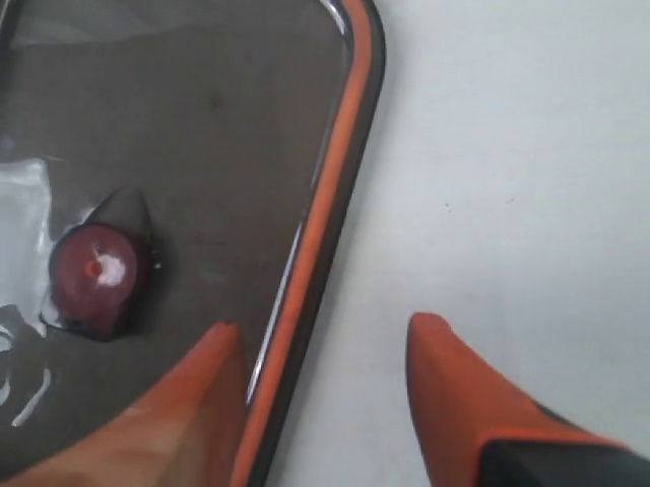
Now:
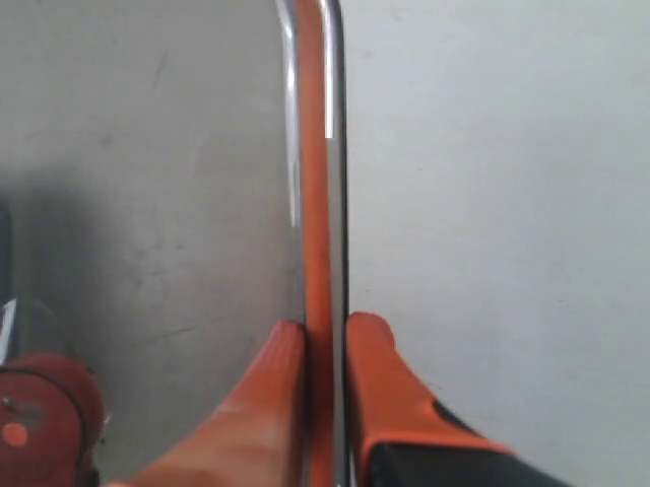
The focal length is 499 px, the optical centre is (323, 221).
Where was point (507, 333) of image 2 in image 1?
[384, 252]
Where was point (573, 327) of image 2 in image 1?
[462, 230]
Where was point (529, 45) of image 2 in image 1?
out of view
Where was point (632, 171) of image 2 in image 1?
[513, 17]
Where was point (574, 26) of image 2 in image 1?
out of view
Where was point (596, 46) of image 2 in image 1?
out of view
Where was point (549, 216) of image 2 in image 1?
[418, 92]
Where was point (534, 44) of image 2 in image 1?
out of view
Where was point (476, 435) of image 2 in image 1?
on the gripper
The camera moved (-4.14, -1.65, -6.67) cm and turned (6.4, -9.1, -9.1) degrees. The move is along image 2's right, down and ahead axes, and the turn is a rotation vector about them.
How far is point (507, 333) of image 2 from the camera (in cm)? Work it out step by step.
In image 1: (384, 252)
Lens distortion: small
Corrected for the turn = (384, 252) rotated by (-6.4, 9.1, 9.1) degrees = (457, 327)
Shift in x = 457 - 507 = -50 px
Pixels from centre = 457 - 323 = 134 px
Depth = (focal length * move right - pixels from centre * move ahead) / shift = (499 * (-4.14) - 134 * (-6.67)) / (-50) = (-2065.86 - (-893.78)) / (-50) = -1172.08 / (-50) = 23.4 cm
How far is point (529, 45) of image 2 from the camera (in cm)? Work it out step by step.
In image 1: out of view, so can't triangulate
Depth by eye: about 26.2 cm
